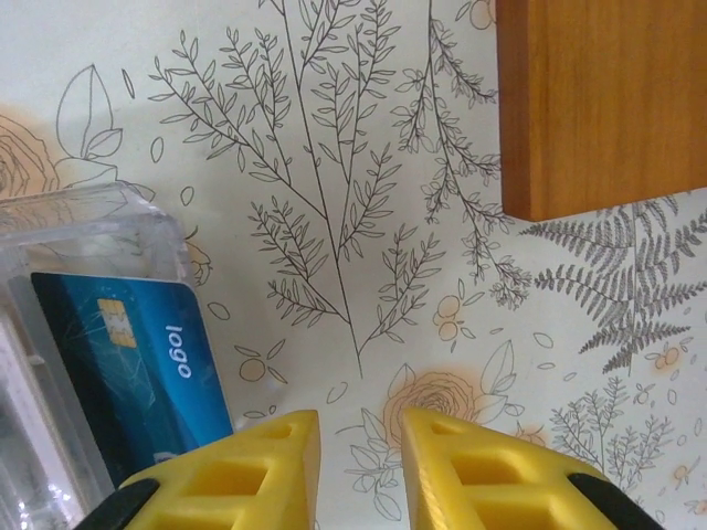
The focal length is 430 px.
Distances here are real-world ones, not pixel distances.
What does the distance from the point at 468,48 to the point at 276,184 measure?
7.8 centimetres

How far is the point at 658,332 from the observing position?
201 mm

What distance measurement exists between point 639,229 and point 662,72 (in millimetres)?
63

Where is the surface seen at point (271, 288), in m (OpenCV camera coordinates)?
(-0.029, 0.008, 0.148)

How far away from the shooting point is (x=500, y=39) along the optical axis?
0.142 meters

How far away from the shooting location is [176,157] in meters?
0.130

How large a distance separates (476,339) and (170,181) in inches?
5.04

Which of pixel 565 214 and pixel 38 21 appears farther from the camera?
pixel 565 214

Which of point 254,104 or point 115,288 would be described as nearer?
point 115,288

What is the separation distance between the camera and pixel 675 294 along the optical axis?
197 mm

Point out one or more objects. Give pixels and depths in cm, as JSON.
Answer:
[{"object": "blue card", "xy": [133, 353], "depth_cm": 9.0}]

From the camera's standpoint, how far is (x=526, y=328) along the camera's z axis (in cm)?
18.1

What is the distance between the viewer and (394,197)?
5.92 inches

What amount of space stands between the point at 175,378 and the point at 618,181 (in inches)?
6.08

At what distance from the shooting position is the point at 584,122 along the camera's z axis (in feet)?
0.479

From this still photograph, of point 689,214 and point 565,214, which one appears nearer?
point 565,214

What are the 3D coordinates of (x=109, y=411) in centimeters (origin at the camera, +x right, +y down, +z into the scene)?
(-5.8, 3.4, 10.0)

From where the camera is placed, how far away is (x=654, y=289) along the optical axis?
0.632ft
